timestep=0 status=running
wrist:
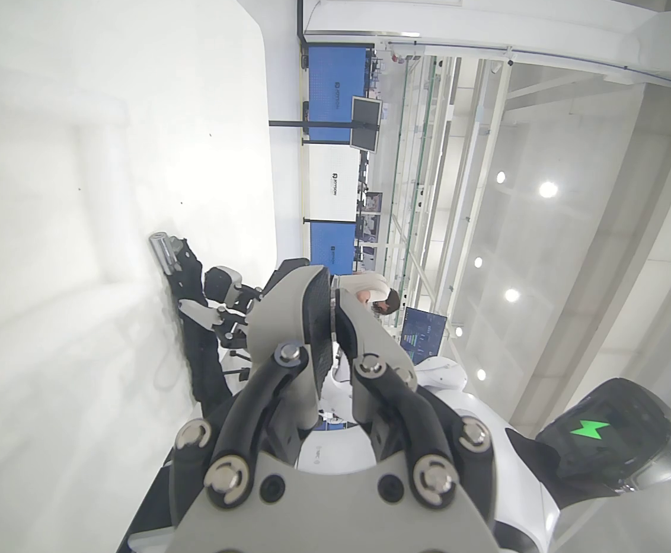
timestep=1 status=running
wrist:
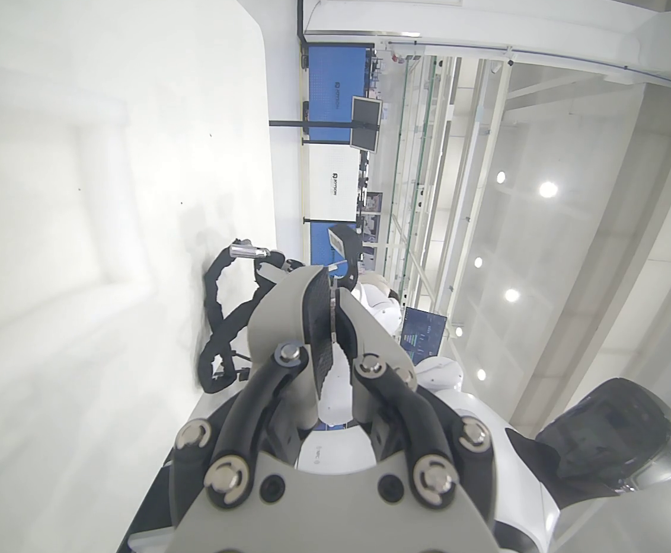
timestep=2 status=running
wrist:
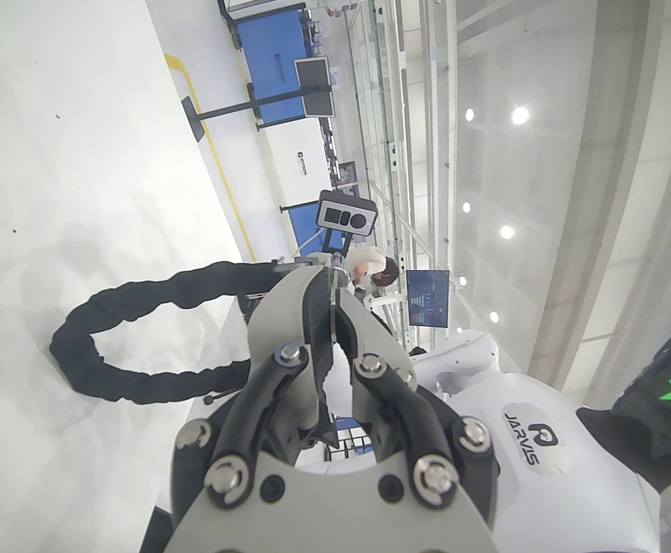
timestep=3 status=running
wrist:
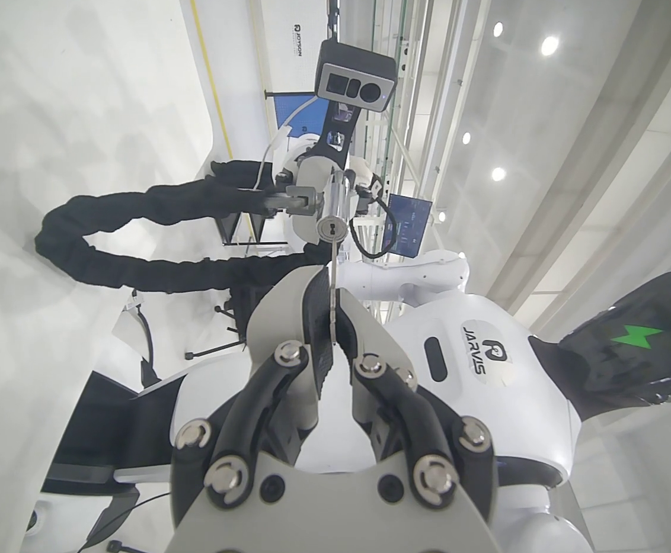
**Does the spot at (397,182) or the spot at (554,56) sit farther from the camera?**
spot at (397,182)

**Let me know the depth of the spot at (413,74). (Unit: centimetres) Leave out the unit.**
438

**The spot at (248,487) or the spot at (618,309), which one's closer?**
spot at (248,487)

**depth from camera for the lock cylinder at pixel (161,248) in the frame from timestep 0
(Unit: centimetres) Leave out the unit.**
32

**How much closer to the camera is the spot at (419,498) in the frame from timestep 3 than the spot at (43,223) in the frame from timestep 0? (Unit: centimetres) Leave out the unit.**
14

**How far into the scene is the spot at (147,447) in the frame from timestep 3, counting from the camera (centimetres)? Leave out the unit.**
58

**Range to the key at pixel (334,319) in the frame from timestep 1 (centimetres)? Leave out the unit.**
12

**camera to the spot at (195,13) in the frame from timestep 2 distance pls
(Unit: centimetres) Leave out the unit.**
277

